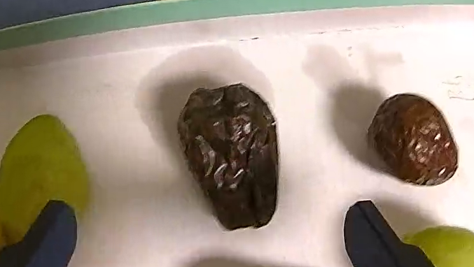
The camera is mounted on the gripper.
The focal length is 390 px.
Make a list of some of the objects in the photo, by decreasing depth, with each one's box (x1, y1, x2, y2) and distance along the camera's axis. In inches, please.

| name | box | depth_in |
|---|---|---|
| dark brown dried fruit | [178, 83, 279, 229] | 5.5 |
| dark brown dried fruit | [368, 94, 458, 185] | 5.3 |

